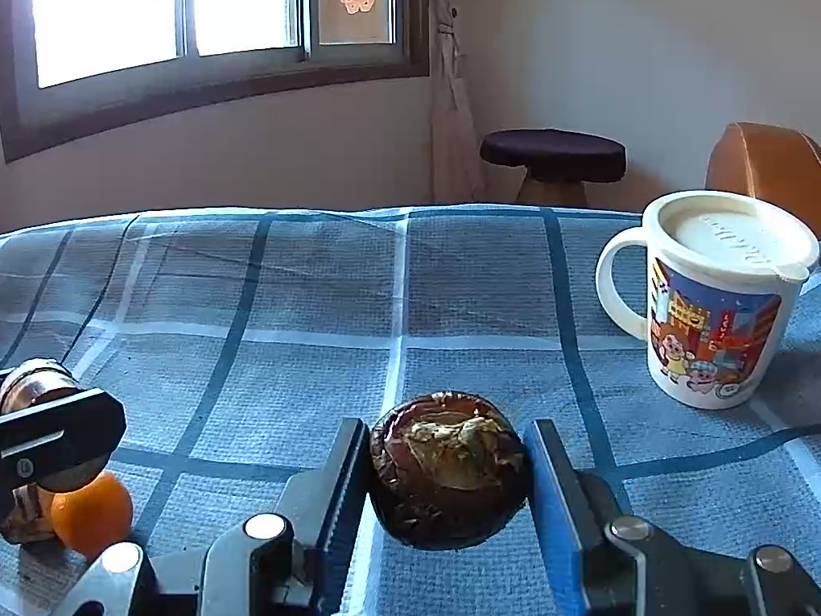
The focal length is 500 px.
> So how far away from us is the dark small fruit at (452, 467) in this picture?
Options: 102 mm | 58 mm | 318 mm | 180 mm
102 mm
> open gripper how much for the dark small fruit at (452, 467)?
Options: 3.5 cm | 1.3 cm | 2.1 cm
3.5 cm
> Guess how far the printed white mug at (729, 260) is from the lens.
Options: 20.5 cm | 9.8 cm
20.5 cm
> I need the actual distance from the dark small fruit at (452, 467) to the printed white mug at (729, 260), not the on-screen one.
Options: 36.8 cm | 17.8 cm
17.8 cm
